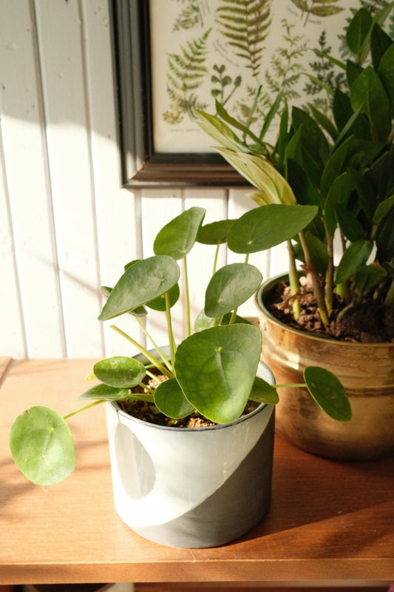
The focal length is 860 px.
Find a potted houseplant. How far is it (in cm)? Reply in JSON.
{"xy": [182, 391], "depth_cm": 67.5}
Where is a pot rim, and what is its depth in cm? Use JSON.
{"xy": [188, 429], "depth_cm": 68.7}
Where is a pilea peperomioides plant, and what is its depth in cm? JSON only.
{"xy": [188, 362], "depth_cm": 63.3}
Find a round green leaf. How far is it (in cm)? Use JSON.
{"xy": [219, 369], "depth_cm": 63.5}
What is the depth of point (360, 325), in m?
0.794
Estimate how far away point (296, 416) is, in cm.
83.5
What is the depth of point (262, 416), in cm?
72.3
